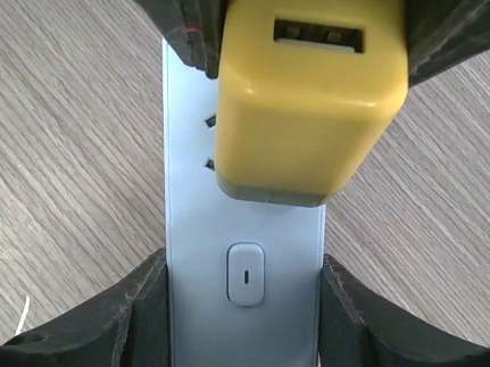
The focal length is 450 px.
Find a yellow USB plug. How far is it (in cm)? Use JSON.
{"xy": [305, 84], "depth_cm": 5.8}
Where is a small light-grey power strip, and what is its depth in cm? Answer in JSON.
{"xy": [246, 340], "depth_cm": 12.7}
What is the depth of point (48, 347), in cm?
6.7
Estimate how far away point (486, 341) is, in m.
0.196
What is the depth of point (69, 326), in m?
0.081
